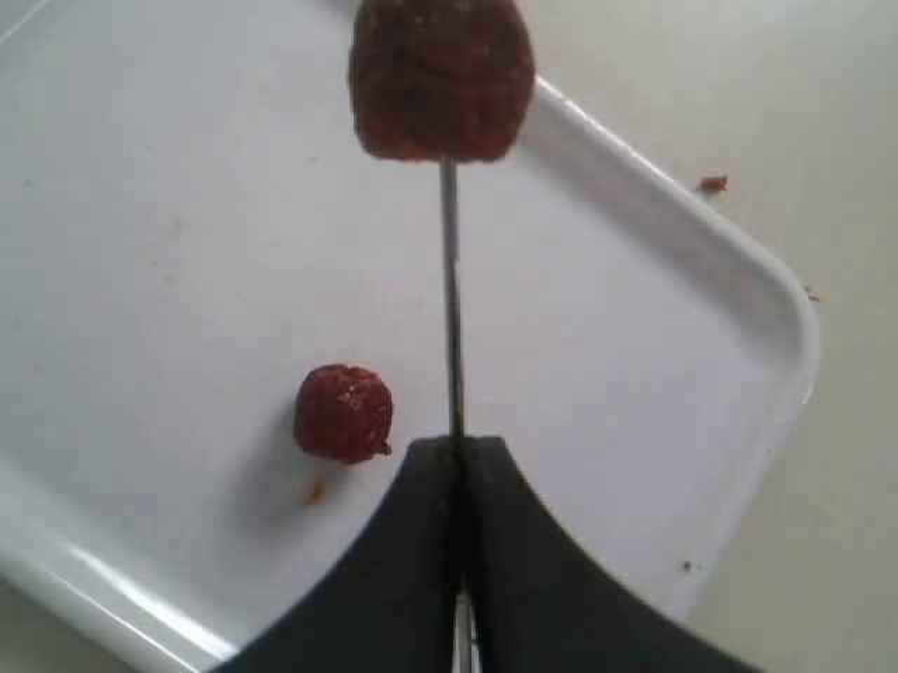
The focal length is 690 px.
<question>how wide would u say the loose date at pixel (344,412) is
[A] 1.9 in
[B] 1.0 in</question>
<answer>[B] 1.0 in</answer>
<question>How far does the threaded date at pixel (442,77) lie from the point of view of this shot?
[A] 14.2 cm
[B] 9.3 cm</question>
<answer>[B] 9.3 cm</answer>
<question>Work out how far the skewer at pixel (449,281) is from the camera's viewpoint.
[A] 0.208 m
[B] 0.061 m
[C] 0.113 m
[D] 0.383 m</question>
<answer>[A] 0.208 m</answer>
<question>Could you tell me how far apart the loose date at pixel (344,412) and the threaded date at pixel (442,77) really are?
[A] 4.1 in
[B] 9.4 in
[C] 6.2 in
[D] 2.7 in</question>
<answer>[A] 4.1 in</answer>
